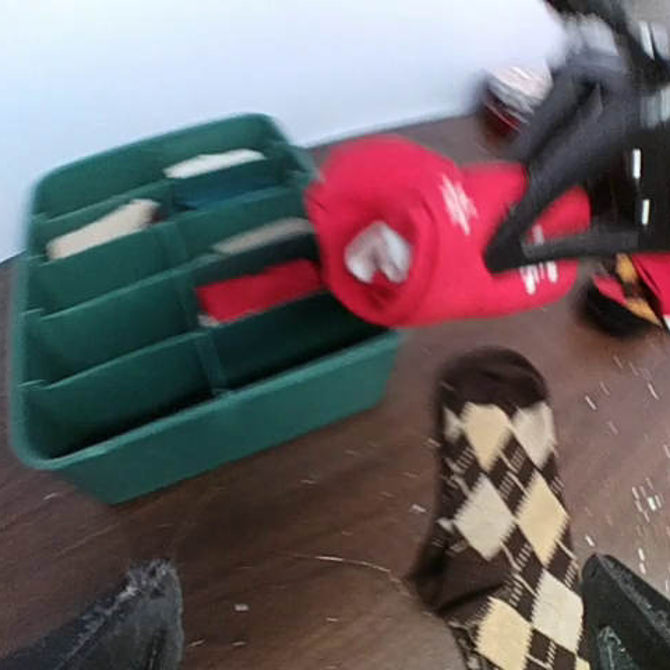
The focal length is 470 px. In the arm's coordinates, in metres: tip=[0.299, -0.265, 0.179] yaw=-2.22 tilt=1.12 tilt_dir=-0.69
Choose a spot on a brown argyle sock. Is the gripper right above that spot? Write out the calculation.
Brown argyle sock: pixel (496, 571)
Spot straight below the gripper: (360, 637)
Error right in the picture: about 0.076 m
Error up in the picture: about 0.035 m
Picture right, in the arm's axes = (cos(yaw), sin(yaw)) = (cos(-2.22), sin(-2.22)) = (-0.605, -0.797)
Picture up, in the arm's axes = (-sin(yaw), cos(yaw)) = (0.797, -0.605)
Move = error right * picture right + error up * picture up = 0.076 * (-0.605, -0.797) + 0.035 * (0.797, -0.605) = (-0.018, -0.082) m
Target = tip + move = (0.299, -0.265) + (-0.018, -0.082) = (0.281, -0.347) m
Length of the move = sqrt((-0.018)^2 + (-0.082)^2) = 0.084 m
Lined up (within 0.02 m)? 0.084 >= 0.02, so no
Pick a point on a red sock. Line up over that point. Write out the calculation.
Red sock: pixel (445, 210)
Spot straight below the gripper: (360, 637)
Error right in the picture: about 0.017 m
Error up in the picture: about 0.097 m
Picture right, in the arm's axes = (cos(yaw), sin(yaw)) = (cos(-2.22), sin(-2.22)) = (-0.605, -0.797)
Picture up, in the arm's axes = (-sin(yaw), cos(yaw)) = (0.797, -0.605)
Move = error right * picture right + error up * picture up = 0.017 * (-0.605, -0.797) + 0.097 * (0.797, -0.605) = (0.067, -0.072) m
Target = tip + move = (0.299, -0.265) + (0.067, -0.072) = (0.366, -0.337) m
Length of the move = sqrt(0.067^2 + (-0.072)^2) = 0.098 m
Lined up to begin with (within 0.02 m)? 0.098 >= 0.02, so no
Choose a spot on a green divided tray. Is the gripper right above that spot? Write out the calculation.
Green divided tray: pixel (136, 398)
Spot straight below the gripper: (360, 637)
Error right in the picture: about -0.150 m
Error up in the picture: about 0.128 m
Picture right, in the arm's axes = (cos(yaw), sin(yaw)) = (cos(-2.22), sin(-2.22)) = (-0.605, -0.797)
Picture up, in the arm's axes = (-sin(yaw), cos(yaw)) = (0.797, -0.605)
Move = error right * picture right + error up * picture up = -0.150 * (-0.605, -0.797) + 0.128 * (0.797, -0.605) = (0.193, 0.042) m
Target = tip + move = (0.299, -0.265) + (0.193, 0.042) = (0.492, -0.223) m
Length of the move = sqrt(0.193^2 + 0.042^2) = 0.198 m
Lined up (within 0.02 m)? 0.198 >= 0.02, so no
